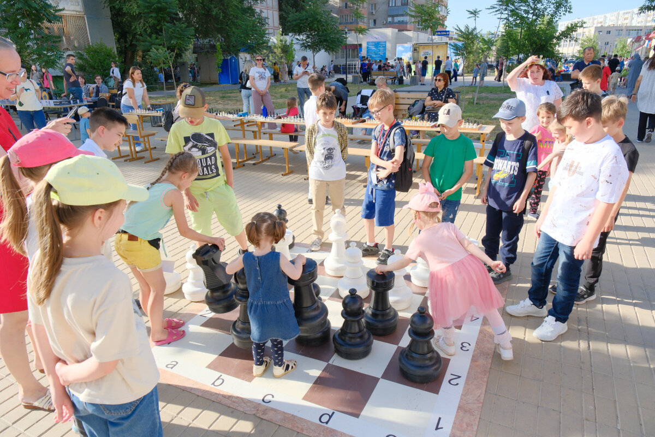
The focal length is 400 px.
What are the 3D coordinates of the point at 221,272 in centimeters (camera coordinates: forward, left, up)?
(277, 74, -37)

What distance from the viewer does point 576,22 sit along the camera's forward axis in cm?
1781

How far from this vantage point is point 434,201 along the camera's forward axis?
2461 millimetres

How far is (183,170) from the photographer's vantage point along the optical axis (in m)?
2.65

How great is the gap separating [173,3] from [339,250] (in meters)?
20.9

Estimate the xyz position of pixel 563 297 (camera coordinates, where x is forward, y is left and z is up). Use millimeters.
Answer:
(2721, -1612, -540)

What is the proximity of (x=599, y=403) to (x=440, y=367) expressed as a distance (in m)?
0.89

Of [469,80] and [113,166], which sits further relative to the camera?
[469,80]

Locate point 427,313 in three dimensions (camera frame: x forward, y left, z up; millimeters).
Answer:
(2340, -586, -561)

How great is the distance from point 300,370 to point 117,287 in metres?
1.51

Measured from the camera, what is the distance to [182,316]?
10.4 ft

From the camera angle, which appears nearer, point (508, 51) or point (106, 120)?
point (106, 120)

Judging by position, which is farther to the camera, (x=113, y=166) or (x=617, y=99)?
(x=617, y=99)

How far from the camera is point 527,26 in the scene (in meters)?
15.8

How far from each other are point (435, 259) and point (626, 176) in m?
1.21

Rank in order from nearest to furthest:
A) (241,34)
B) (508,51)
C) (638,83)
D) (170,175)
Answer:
(170,175)
(638,83)
(508,51)
(241,34)

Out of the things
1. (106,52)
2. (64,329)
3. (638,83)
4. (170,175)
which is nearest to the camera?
(64,329)

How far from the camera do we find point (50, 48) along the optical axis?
16.9 meters

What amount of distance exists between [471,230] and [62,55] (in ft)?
66.2

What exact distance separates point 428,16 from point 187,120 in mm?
13795

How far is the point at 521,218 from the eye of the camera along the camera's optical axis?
3346 millimetres

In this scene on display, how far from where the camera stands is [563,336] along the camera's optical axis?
2.82m

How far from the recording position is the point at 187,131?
11.1 ft
